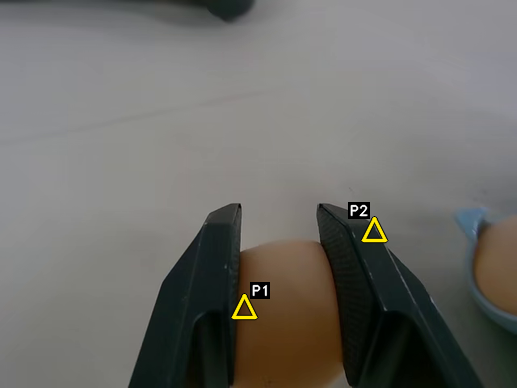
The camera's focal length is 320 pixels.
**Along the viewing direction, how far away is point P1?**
0.073m

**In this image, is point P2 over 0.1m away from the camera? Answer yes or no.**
no

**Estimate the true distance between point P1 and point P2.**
0.035m

